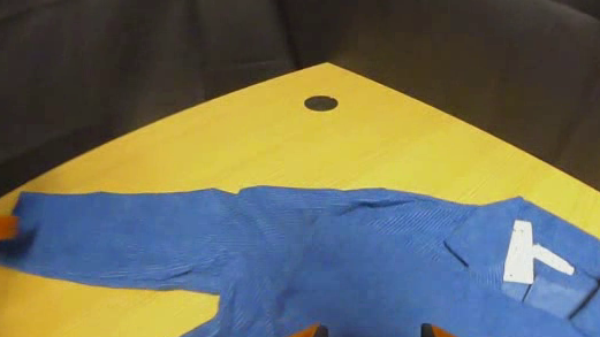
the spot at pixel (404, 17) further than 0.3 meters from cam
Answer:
yes
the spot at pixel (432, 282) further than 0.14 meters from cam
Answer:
yes
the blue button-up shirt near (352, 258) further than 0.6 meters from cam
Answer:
no
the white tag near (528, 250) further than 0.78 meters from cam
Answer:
no
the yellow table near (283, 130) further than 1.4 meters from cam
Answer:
no
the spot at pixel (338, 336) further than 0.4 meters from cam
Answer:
no
